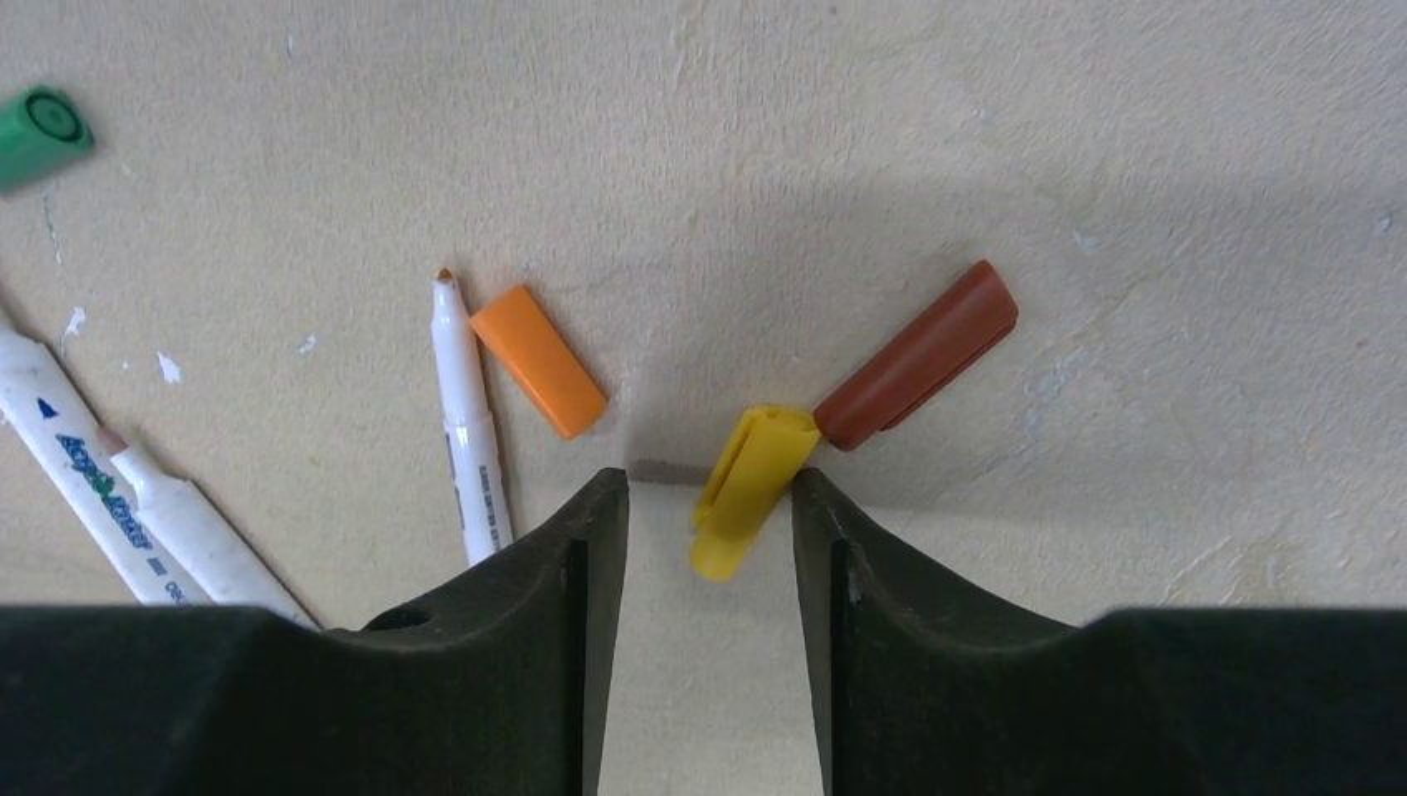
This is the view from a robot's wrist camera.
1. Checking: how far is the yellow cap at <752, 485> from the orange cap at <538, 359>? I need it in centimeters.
I get 4.9 centimeters.
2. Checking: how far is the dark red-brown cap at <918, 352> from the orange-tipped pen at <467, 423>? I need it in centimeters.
I get 9.0 centimeters.
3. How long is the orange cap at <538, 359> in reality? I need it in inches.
It comes to about 1.2 inches.
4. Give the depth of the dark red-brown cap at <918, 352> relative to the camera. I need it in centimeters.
12.6 centimeters, roughly.
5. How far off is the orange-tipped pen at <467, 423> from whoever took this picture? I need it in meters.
It's about 0.147 meters away.
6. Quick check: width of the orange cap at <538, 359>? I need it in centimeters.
Just about 1.2 centimeters.
